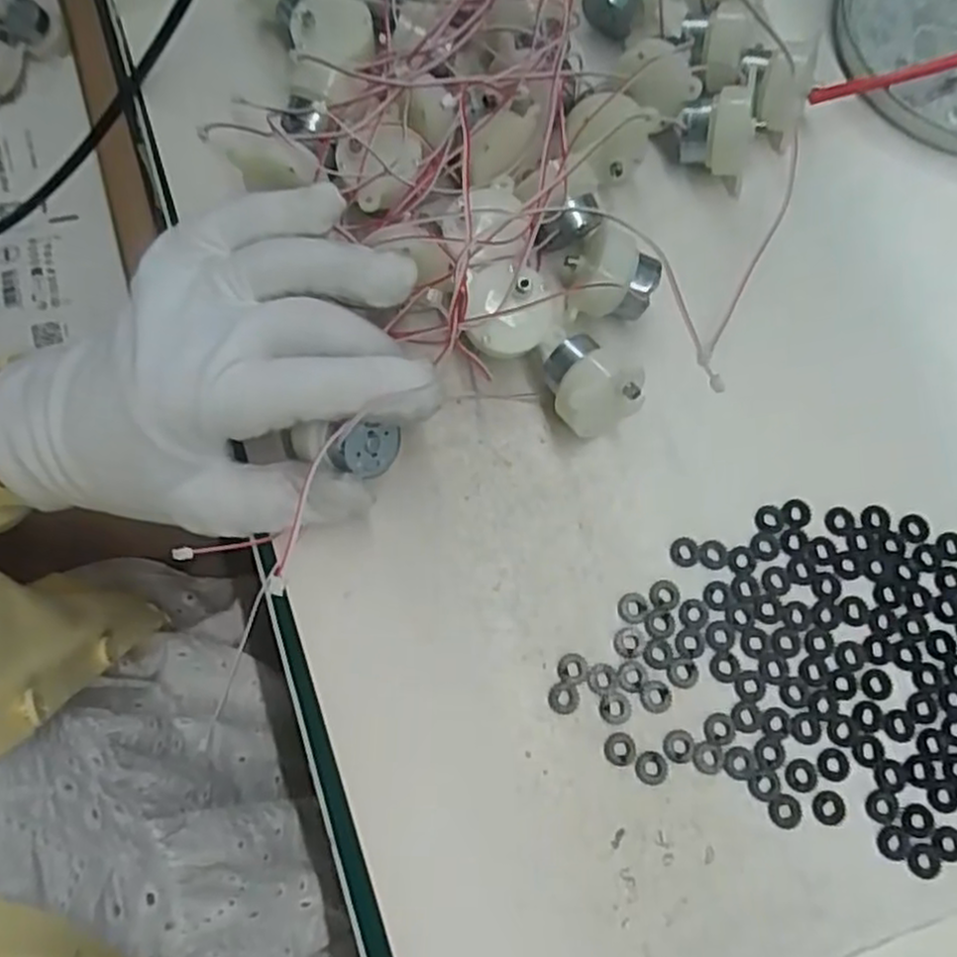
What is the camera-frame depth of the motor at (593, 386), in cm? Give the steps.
Edge pixels: (584, 333), (584, 439)
True size across the view ≈ 3.8 cm
Size in pixels = 439 − 333 = 106 px
Focal length ≈ 760 px
Distance = focal length × true size / size in pixels = 760 × 3.8 / 106 = 27.2 cm
